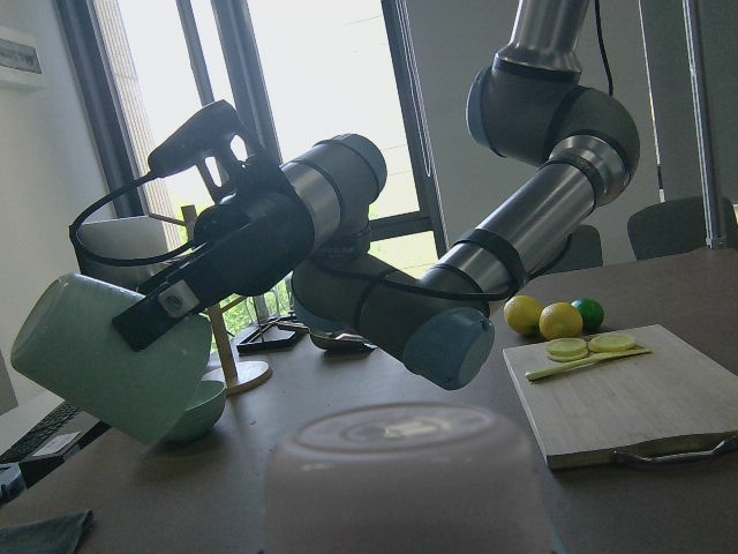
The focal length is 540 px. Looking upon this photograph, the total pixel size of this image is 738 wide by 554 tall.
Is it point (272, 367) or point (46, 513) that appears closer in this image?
point (46, 513)

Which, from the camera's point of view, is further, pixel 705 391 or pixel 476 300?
pixel 705 391

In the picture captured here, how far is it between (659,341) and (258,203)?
65.0 cm

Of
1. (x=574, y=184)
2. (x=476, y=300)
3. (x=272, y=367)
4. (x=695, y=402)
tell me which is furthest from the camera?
(x=272, y=367)

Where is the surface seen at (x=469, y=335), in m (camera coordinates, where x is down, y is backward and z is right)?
(0.039, -0.384, 0.072)

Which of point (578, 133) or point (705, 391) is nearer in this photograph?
point (578, 133)

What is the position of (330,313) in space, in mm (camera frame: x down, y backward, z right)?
(28, -447, -33)

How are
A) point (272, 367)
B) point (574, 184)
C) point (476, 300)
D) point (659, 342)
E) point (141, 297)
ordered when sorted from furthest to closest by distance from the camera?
point (272, 367) > point (659, 342) > point (574, 184) > point (476, 300) > point (141, 297)

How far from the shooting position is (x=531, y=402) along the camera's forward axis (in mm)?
659

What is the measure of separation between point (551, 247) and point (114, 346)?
0.36 metres

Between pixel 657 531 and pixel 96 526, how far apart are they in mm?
574

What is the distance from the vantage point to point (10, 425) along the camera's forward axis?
1318 mm

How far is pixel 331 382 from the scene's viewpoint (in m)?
0.91

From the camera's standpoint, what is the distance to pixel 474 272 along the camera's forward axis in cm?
43.2

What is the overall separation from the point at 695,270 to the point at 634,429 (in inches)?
27.90

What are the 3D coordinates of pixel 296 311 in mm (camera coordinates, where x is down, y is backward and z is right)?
(28, -478, -65)

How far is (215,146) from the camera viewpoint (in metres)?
0.36

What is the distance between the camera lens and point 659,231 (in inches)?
72.84

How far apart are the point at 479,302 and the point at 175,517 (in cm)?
42.6

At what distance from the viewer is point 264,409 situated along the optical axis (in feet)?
2.80

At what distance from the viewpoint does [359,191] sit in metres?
0.42

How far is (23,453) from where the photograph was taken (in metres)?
1.06

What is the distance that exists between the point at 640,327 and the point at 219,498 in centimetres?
68.0
